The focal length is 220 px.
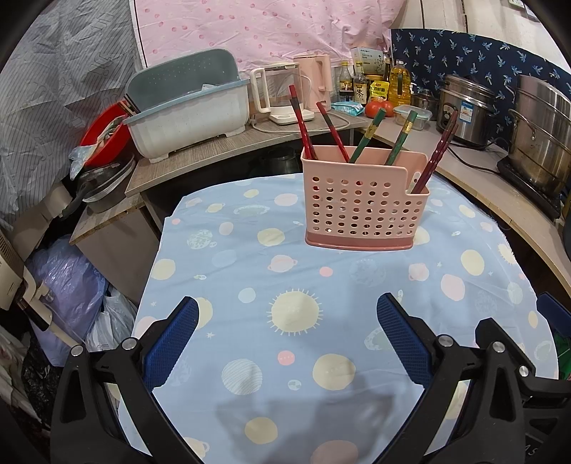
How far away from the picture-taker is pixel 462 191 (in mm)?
432

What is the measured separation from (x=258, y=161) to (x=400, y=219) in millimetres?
629

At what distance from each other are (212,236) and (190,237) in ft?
0.15

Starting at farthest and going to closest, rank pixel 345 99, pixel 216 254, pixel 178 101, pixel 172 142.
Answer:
pixel 345 99, pixel 172 142, pixel 178 101, pixel 216 254

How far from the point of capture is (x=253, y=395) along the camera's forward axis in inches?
7.59

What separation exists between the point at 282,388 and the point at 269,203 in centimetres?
34.5

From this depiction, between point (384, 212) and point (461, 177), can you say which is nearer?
point (384, 212)

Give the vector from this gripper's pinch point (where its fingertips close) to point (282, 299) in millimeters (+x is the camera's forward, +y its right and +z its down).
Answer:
(156, -4, 56)

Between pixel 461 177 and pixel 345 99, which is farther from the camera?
pixel 345 99

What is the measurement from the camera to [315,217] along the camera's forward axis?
0.32 meters

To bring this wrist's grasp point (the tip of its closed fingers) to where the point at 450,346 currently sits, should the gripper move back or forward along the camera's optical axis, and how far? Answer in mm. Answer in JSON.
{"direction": "back", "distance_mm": 76}

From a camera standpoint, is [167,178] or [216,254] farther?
[167,178]

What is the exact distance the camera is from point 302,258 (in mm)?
337

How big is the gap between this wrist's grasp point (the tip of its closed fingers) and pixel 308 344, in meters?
0.15

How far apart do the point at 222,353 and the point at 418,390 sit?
24.1 centimetres

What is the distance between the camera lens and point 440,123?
2.046ft

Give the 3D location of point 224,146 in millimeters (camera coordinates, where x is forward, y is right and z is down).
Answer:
(590, -179, -249)

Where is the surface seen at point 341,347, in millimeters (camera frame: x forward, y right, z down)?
(229, 65, 136)

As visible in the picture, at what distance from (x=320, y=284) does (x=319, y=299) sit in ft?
0.08

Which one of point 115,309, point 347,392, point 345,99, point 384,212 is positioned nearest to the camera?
point 347,392

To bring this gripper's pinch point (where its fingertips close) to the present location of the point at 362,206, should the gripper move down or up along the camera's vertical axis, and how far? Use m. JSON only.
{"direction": "up", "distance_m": 0.070}

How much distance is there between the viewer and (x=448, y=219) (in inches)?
14.09

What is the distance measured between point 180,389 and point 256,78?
829 mm

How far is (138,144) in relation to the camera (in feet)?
1.71

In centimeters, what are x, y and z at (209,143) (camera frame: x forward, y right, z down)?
(63.6, -24.5, -28.4)

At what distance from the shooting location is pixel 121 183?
1.911 feet

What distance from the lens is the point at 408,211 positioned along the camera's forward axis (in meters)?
0.28
